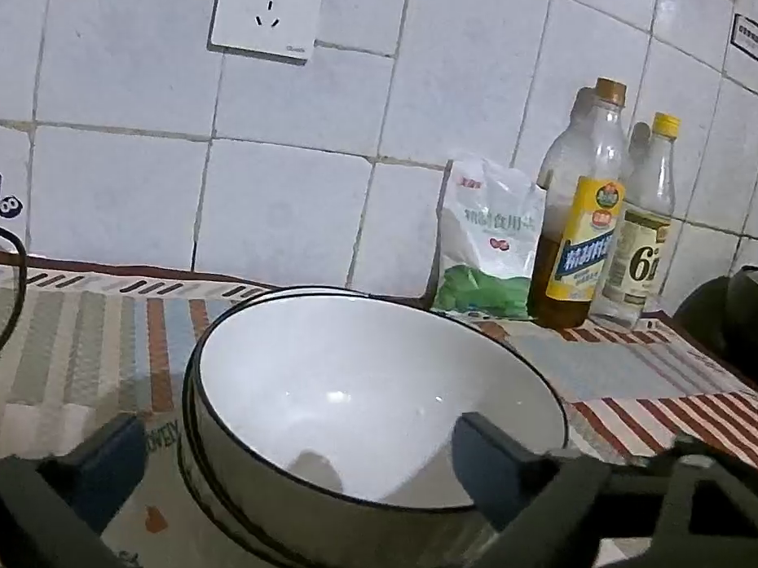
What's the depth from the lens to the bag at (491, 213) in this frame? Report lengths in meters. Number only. 0.576
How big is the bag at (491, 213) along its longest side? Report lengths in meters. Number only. 0.147
